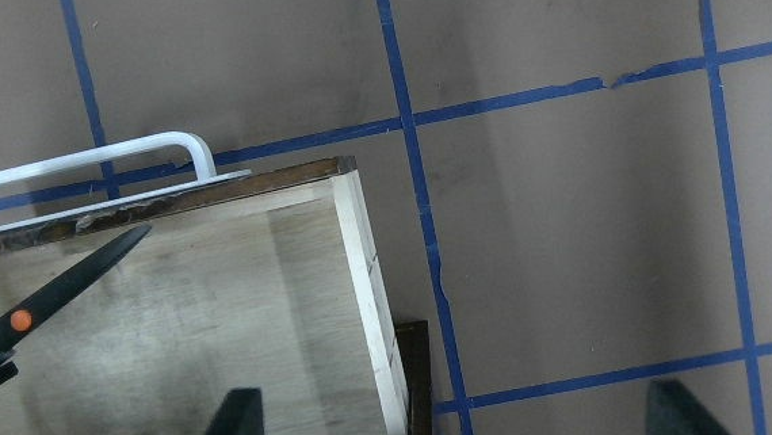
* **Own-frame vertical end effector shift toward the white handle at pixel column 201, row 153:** up
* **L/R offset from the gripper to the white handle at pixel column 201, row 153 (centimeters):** left: 13
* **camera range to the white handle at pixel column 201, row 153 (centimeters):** 35
